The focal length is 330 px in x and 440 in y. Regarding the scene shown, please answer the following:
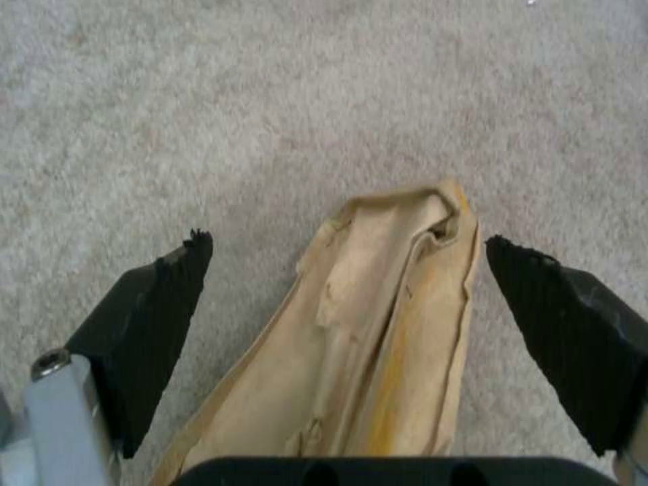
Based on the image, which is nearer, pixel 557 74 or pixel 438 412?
pixel 438 412

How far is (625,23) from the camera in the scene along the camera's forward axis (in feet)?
1.13

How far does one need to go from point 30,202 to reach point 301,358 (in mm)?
152

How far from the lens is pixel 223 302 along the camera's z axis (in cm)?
17.3

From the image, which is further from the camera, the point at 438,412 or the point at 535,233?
the point at 535,233

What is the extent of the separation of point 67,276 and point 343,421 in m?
0.14

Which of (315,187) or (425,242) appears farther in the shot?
(315,187)

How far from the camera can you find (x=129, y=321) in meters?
0.07

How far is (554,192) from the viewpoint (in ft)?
0.81

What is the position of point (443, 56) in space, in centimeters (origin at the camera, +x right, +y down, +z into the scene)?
(9.6, -11.4, 26.6)

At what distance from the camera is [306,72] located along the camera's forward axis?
23.0 centimetres

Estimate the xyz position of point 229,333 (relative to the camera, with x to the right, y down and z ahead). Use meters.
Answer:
(-0.049, 0.034, 0.169)

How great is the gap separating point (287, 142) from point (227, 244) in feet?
0.21

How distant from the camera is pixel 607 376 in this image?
0.07m

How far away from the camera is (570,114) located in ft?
0.92

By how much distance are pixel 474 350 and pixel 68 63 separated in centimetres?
27.1

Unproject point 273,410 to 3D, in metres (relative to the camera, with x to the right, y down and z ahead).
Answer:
(-0.021, 0.050, 0.132)

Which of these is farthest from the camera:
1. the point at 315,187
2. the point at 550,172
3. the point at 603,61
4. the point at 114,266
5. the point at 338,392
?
the point at 603,61

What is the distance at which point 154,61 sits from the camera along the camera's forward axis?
0.21 meters

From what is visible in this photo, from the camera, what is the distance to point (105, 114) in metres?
0.19

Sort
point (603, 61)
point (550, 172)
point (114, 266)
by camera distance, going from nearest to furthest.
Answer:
1. point (114, 266)
2. point (550, 172)
3. point (603, 61)

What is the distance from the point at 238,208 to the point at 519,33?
28.2 cm

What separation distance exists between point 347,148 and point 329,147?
1.2 centimetres
